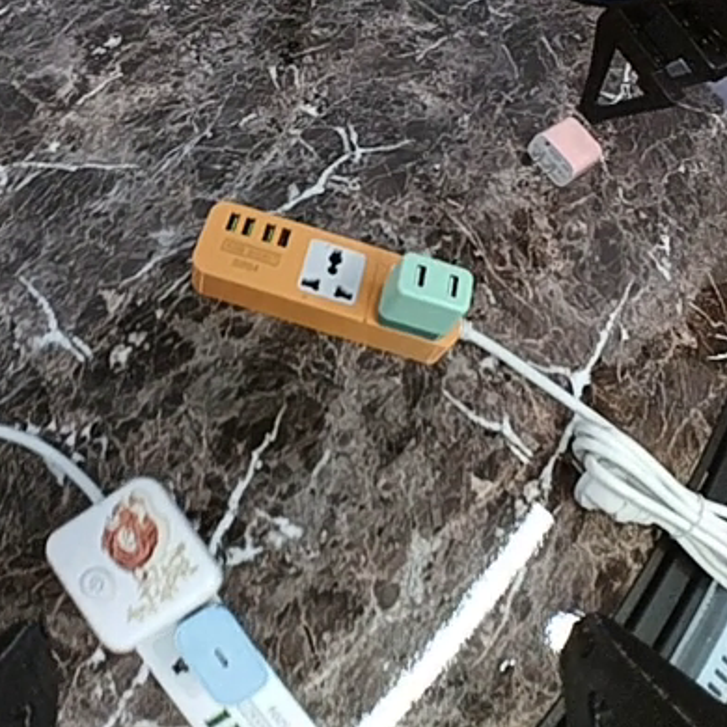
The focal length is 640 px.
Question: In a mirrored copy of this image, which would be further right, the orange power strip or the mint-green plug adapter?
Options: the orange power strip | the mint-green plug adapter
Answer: the orange power strip

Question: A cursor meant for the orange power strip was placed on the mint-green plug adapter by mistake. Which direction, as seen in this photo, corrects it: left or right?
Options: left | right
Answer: left

